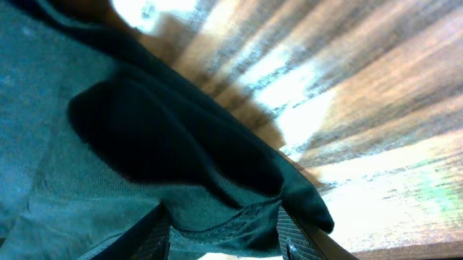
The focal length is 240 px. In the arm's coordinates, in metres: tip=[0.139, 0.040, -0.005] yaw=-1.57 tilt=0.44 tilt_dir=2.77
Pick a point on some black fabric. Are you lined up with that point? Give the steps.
Black fabric: at (200, 166)
Where the gripper would land: (228, 215)
Gap right in the picture: about -0.011 m
Gap up in the picture: about 0.026 m
Picture right, in the arm's axes = (cos(yaw), sin(yaw)) = (cos(-1.57), sin(-1.57)) = (0.001, -1.000)
Picture up, in the arm's axes = (-sin(yaw), cos(yaw)) = (1.000, 0.001)
Move = gap right * picture right + gap up * picture up = -0.011 * (0.001, -1.000) + 0.026 * (1.000, 0.001) = (0.026, 0.011) m
Target = tip + move = (0.139, 0.040) + (0.026, 0.011) = (0.165, 0.051) m
Length of the move = sqrt(0.026^2 + 0.011^2) = 0.028 m
Lined up (within 0.02 m)? 0.028 >= 0.02, so no
